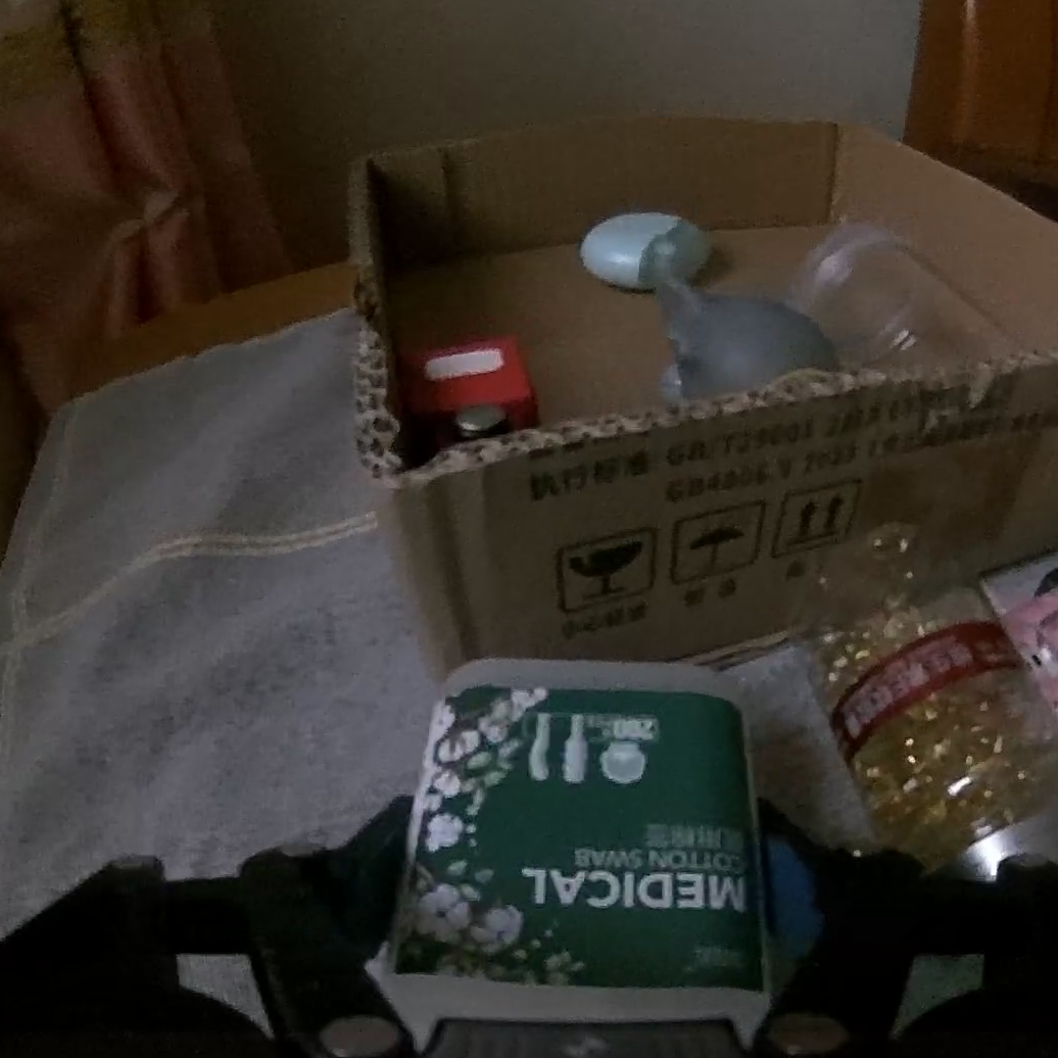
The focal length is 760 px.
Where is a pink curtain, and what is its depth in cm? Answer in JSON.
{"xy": [73, 151], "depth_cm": 33.6}
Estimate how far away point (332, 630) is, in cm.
19.8
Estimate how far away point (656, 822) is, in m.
0.116
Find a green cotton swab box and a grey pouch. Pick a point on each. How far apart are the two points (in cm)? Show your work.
Green cotton swab box: at (592, 846), depth ≈ 11.4 cm
Grey pouch: at (735, 350), depth ≈ 18.8 cm
Offset in the image plane ≈ 11.4 cm
Depth offset = 18.8 - 11.4 = 7.4 cm
Straight-line distance = sqrt(offset in the image plane^2 + depth offset^2) = sqrt(11.4^2 + 7.4^2) = 13.6 cm
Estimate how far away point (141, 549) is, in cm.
21.7
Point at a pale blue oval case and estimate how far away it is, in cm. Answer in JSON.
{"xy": [644, 251], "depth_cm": 27.7}
